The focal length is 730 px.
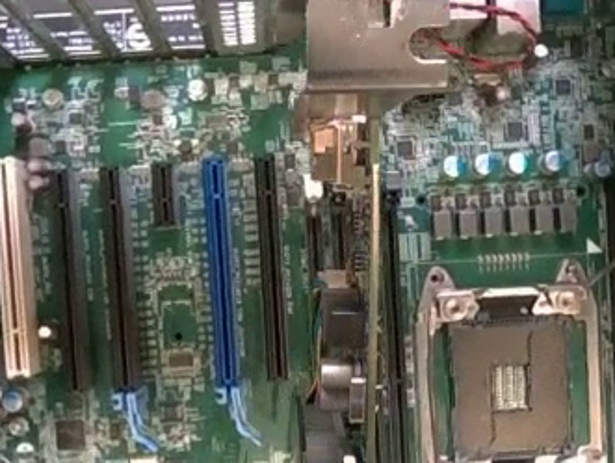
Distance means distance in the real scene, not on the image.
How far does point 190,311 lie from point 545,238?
14.9 centimetres

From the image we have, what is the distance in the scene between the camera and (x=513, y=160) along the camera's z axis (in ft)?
0.98

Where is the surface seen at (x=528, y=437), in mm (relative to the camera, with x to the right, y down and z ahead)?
(91, 86, 300)

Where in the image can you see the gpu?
[350,333]

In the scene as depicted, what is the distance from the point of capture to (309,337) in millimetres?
296

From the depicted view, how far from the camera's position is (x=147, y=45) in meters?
0.28

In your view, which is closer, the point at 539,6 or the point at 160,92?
the point at 539,6

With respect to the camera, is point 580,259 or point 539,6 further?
point 580,259

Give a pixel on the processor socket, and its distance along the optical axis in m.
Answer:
[508, 393], 0.301 m

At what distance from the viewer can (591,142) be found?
1.013 ft

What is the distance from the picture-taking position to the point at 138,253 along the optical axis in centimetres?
29.6

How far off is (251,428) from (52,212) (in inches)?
4.66

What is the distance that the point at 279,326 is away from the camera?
28.9 cm

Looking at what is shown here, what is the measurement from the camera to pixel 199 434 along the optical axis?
292mm

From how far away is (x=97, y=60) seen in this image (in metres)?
0.30

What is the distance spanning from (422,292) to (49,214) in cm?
15.5

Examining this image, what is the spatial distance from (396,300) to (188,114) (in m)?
0.11

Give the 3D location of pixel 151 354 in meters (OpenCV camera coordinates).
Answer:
(-0.064, 0.050, 0.294)
